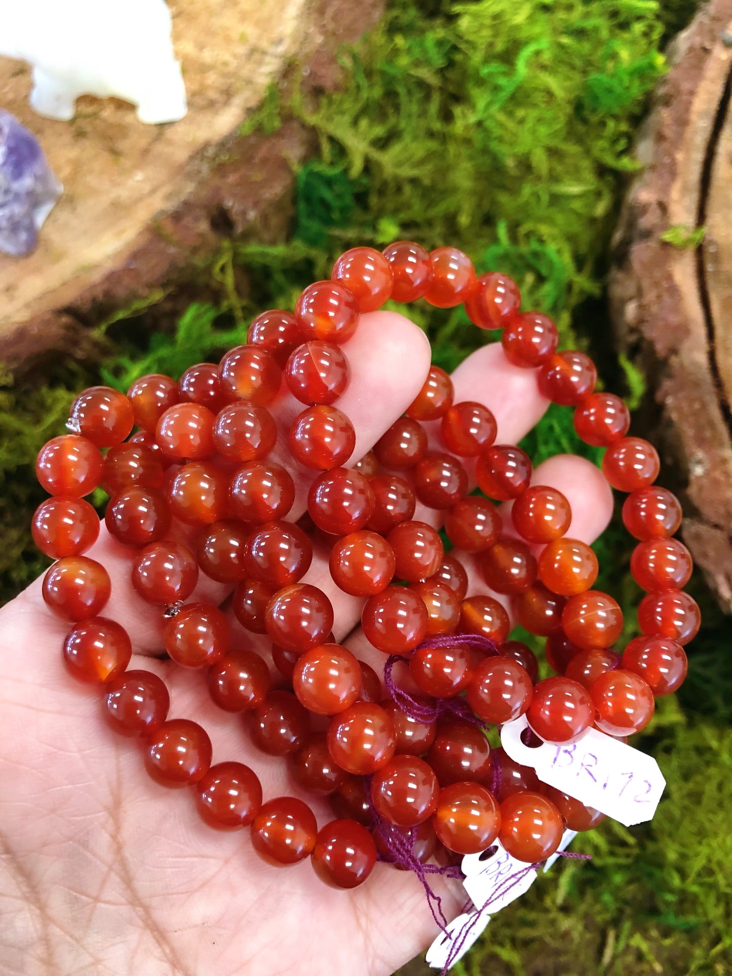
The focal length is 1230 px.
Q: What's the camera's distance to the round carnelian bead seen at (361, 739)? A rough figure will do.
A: Depth: 151mm.
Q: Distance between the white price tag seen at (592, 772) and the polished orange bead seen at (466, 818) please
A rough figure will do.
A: 18mm or so.
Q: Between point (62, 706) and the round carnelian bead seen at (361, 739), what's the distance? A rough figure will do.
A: About 39mm apart.
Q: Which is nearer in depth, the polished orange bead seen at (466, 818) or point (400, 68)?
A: Looks like the polished orange bead seen at (466, 818).
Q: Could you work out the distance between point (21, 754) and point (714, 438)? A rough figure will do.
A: About 104mm apart.
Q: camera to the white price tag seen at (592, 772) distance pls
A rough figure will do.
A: 157mm.
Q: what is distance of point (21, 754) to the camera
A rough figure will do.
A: Roughly 154mm.
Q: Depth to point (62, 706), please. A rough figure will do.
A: Around 157mm.
